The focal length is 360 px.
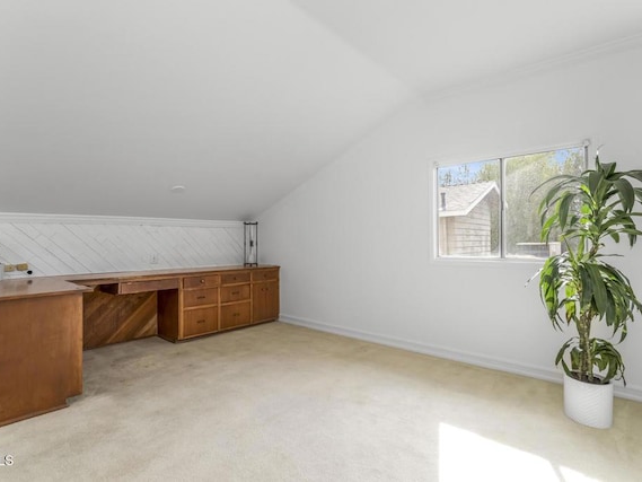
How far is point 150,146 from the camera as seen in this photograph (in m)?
3.24

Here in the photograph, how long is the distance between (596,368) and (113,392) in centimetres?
369

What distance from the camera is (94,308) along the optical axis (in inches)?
156

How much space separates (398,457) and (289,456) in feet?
1.95

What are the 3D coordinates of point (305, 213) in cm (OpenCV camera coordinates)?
(-21, -37, 491)

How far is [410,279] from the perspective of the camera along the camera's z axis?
384 centimetres

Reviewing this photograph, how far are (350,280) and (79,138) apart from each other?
303 centimetres

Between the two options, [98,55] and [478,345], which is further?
[478,345]

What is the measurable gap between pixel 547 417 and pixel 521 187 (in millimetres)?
1897

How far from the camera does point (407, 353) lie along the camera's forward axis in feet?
12.2

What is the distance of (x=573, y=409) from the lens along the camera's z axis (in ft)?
7.68

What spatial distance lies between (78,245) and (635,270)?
5.13 meters

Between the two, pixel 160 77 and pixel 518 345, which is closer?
pixel 160 77

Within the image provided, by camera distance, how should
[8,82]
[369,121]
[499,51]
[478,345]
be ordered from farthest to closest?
[369,121] → [478,345] → [499,51] → [8,82]

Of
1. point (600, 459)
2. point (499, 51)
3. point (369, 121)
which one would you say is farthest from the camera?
point (369, 121)

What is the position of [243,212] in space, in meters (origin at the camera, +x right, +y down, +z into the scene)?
(-1.14, -0.42, 5.32)

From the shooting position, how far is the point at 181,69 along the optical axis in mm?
2622

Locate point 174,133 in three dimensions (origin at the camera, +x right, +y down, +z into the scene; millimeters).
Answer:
(-1293, -946, 3197)

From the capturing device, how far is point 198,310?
4.28 metres

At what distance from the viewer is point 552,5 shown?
229 cm

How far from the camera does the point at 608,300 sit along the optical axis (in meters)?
2.17

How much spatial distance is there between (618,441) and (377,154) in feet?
10.4

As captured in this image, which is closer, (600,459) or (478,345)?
(600,459)
